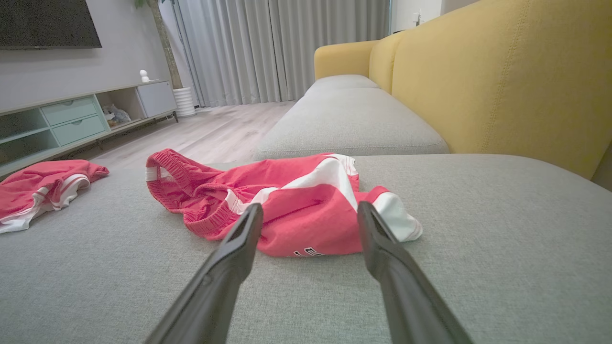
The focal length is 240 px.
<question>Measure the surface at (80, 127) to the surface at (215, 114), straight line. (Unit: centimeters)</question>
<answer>It comes to 152.8 cm.</answer>
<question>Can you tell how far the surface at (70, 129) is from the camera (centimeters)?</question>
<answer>It's about 172.2 cm away.</answer>
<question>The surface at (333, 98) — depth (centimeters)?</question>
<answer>I'd say 115.8 cm.</answer>
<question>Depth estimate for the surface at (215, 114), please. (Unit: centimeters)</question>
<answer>Its depth is about 311.5 cm.</answer>
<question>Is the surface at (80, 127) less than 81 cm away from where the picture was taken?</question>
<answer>no</answer>
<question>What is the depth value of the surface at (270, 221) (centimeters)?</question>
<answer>Maybe 23.4 cm.</answer>
